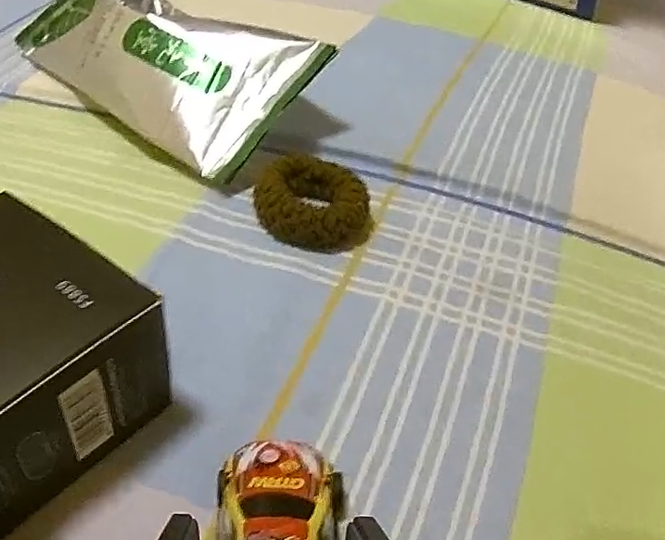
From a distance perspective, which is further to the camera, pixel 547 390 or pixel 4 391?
pixel 547 390

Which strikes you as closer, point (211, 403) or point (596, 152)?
point (211, 403)

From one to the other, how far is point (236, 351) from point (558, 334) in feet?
0.366

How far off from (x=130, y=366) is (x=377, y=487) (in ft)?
0.244

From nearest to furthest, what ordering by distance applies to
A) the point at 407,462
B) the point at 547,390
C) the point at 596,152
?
the point at 407,462, the point at 547,390, the point at 596,152

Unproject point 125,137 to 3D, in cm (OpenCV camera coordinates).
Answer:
(-9.5, -6.3, 31.0)

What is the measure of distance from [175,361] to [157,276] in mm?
42

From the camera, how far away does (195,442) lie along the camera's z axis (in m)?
0.190

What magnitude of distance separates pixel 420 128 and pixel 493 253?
0.091m

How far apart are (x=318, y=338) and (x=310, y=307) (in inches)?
0.58

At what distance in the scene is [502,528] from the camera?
17.7 cm

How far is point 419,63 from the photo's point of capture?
1.256ft

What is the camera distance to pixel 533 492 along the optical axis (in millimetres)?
187

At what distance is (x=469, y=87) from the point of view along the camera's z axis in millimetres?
367

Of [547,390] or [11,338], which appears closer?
[11,338]

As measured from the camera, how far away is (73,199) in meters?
0.274

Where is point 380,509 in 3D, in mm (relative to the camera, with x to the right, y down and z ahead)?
(14, 64, 178)

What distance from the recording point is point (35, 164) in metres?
0.292

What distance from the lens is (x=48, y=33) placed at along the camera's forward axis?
35.5 centimetres

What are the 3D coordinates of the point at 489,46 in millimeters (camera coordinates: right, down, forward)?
(98, -140, 412)

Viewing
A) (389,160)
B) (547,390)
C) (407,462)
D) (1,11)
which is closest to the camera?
(407,462)

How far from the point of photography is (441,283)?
0.818ft
